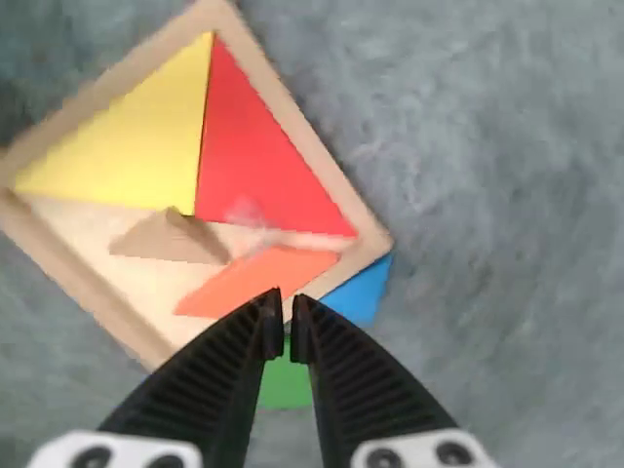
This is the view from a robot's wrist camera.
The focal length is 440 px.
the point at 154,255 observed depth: 7.3 inches
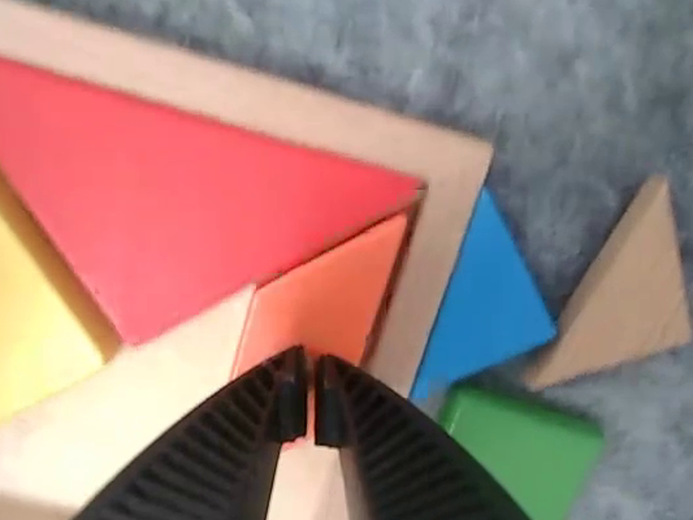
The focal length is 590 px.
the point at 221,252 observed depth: 4.6 inches
